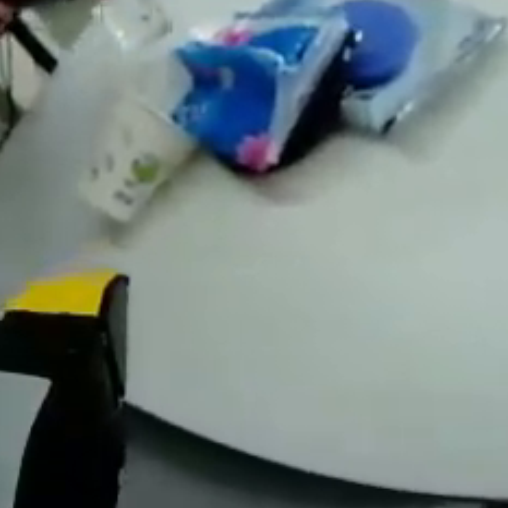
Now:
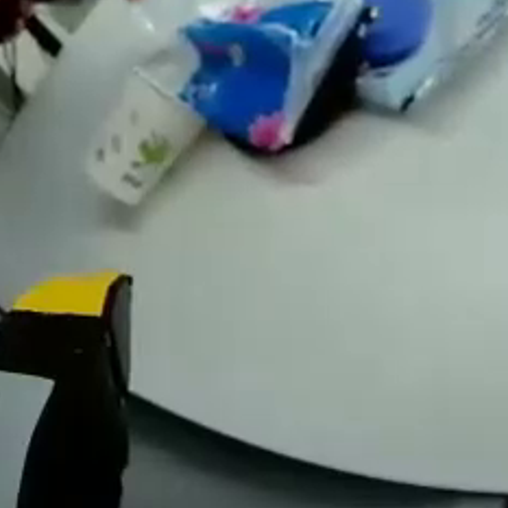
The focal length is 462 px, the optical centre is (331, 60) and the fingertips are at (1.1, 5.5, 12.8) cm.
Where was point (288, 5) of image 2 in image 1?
[276, 29]
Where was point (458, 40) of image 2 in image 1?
[440, 63]
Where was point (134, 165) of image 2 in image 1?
[126, 183]
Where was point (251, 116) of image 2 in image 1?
[240, 137]
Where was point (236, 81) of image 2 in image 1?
[225, 103]
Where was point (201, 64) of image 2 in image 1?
[193, 86]
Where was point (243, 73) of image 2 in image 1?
[232, 95]
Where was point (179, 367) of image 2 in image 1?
[175, 377]
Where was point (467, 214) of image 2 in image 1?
[449, 232]
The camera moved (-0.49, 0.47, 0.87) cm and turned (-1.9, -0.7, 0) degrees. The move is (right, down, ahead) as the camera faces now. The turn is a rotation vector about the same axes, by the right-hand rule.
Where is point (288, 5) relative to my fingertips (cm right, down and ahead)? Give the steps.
In image 1: (276, 29)
Lens distortion: small
Corrected for the turn = (276, 29) rotated by (1.9, 0.7, 0) degrees = (282, 14)
Shift in y = 14 - 5 = 9 px, too small to triangulate
Estimated depth ~ 31.5 cm
Right of the camera = (x - centre x) * depth / focal length = (288 - 331) * 31.5 / 462 = -2.9 cm
Down from the camera = (y - centre y) * depth / focal length = (5 - 60) * 31.5 / 462 = -3.8 cm
From the fingertips = (right, down, depth) - fingertips = (-2.9, -3.8, 31.5) - (1.1, 5.5, 12.8) = (-4.0, -9.3, 18.7) cm
Would closing now pinch that exact spot? no
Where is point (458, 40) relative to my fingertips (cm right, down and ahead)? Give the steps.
In image 1: (440, 63)
Lens distortion: too large to triangulate
Estimated depth ~ 27.3 cm
Right of the camera ~ 7.7 cm
Down from the camera ~ -1.3 cm
From the fingertips = (right, down, depth) - fingertips = (7.7, -1.3, 27.3) - (1.1, 5.5, 12.8) = (6.6, -6.8, 14.5) cm
Would closing now pinch that exact spot? no
